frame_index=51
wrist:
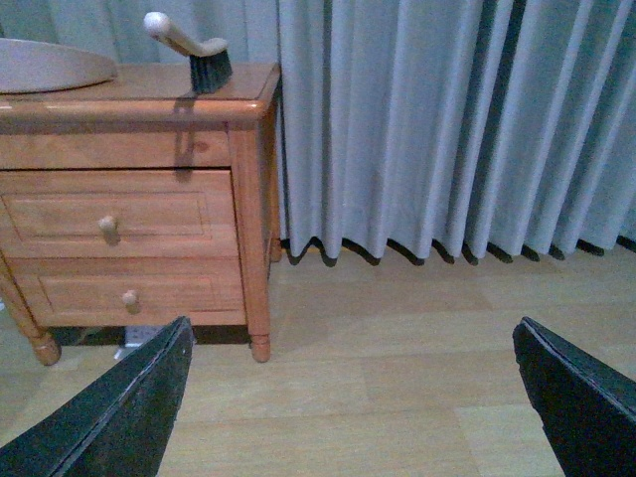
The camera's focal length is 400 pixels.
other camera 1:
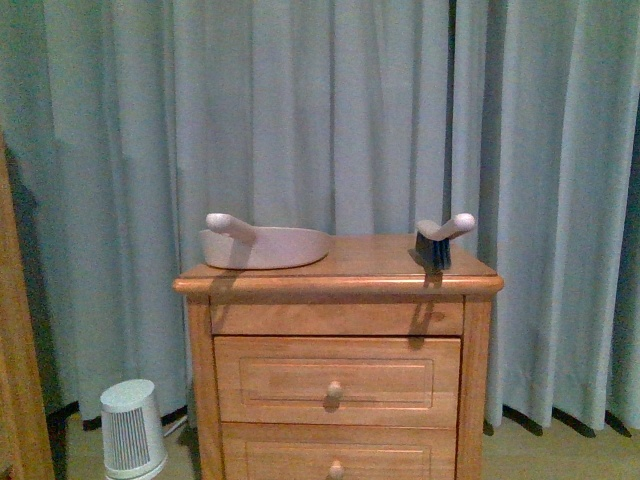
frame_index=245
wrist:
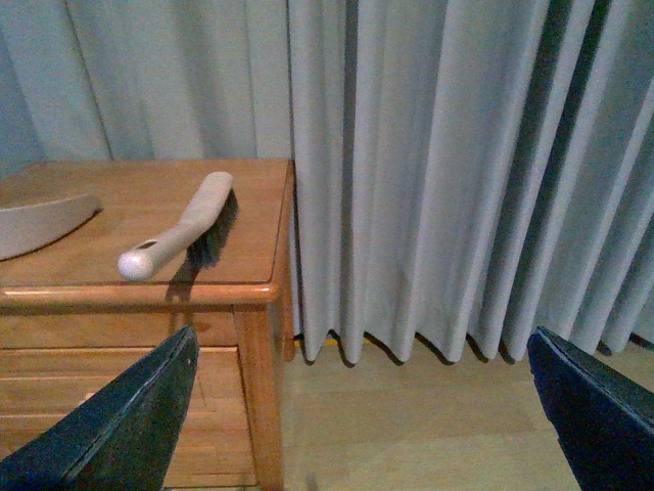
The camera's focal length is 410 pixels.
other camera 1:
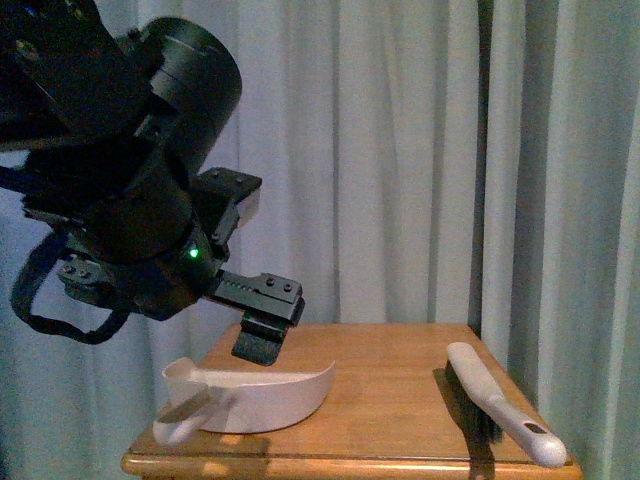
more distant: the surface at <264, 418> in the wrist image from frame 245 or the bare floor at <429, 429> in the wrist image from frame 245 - the bare floor at <429, 429> in the wrist image from frame 245
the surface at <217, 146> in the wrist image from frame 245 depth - 76.0cm
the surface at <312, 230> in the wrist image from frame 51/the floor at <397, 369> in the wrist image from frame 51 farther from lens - the surface at <312, 230> in the wrist image from frame 51
